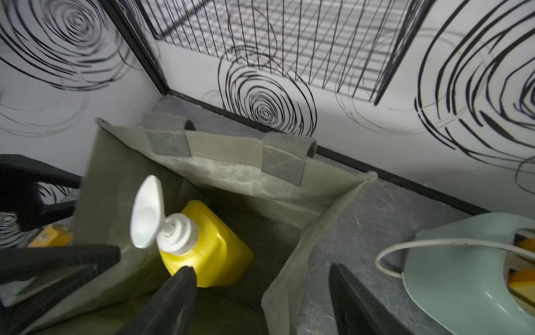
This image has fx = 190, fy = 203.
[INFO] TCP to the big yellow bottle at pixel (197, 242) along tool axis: 8.2 cm
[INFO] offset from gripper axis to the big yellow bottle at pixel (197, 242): left 7.0 cm / down 6.9 cm
